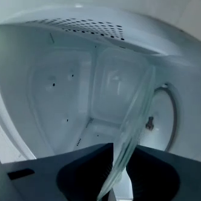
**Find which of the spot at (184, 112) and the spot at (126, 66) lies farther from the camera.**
It's the spot at (126, 66).

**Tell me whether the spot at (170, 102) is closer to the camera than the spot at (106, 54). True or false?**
true

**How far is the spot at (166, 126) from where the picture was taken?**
Somewhere near 129 mm.

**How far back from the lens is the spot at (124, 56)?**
That's 245 mm.

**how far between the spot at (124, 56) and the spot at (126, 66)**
roughly 31 mm

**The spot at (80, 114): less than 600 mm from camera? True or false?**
true

